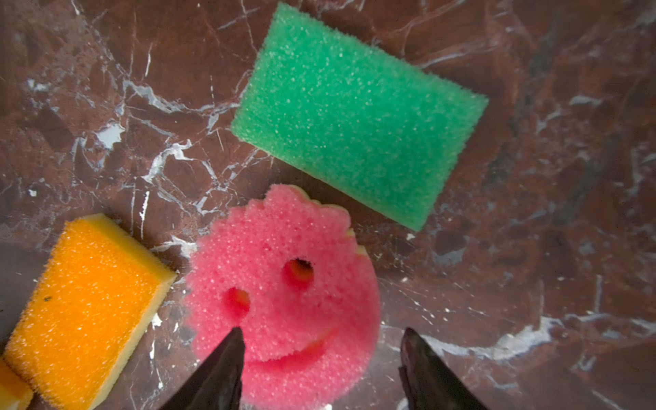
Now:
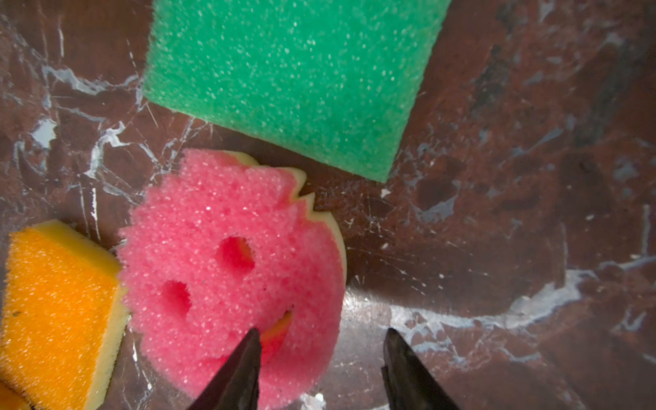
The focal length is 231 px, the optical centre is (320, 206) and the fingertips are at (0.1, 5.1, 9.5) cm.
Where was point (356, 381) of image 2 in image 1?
[363, 395]
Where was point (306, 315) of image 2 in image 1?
[351, 332]
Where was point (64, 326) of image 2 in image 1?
[98, 317]
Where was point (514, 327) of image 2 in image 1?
[499, 359]
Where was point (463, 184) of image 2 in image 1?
[471, 239]
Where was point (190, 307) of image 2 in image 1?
[248, 314]
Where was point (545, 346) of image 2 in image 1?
[522, 377]
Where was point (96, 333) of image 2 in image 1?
[130, 327]
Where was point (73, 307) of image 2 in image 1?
[113, 299]
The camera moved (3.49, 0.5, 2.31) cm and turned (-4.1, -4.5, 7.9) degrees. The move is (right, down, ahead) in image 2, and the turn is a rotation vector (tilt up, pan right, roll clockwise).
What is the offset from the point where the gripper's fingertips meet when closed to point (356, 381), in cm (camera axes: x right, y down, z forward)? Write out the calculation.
Same point in image 1: (363, 395)
Lens distortion: small
Corrected for the turn = (363, 395) rotated by (4.1, 4.5, -7.9) degrees = (403, 364)
Parallax in x = 403 - 356 = 47 px
Pixels from centre = 403 - 320 = 83 px
Depth = (focal length * move right - pixels from centre * move ahead) / parallax = (231 * 3.49 - 83 * 2.31) / 47 = (806.19 - 191.73) / 47 = 614.46 / 47 = 13.1 cm
Right of the camera: about 2.0 cm
Down from the camera: about 9.3 cm
From the fingertips = (right, down, depth) - fingertips = (2.0, 9.3, 13.1) - (0.1, 5.1, 9.5) = (1.9, 4.2, 3.6) cm
If I closed now, would that point be between the fingertips? no
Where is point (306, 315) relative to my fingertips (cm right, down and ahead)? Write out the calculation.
Same point in image 1: (351, 332)
Lens distortion: small
Corrected for the turn = (351, 332) rotated by (4.1, 4.5, -7.9) degrees = (384, 307)
Parallax in x = 384 - 306 = 78 px
Pixels from centre = 384 - 320 = 64 px
Depth = (focal length * move right - pixels from centre * move ahead) / parallax = (231 * 3.49 - 64 * 2.31) / 78 = (806.19 - 147.84) / 78 = 658.35 / 78 = 8.4 cm
Right of the camera: about -0.5 cm
Down from the camera: about 3.7 cm
From the fingertips = (right, down, depth) - fingertips = (-0.5, 3.7, 8.4) - (0.1, 5.1, 9.5) = (-0.6, -1.4, -1.1) cm
If I closed now, would that point be between the fingertips? maybe
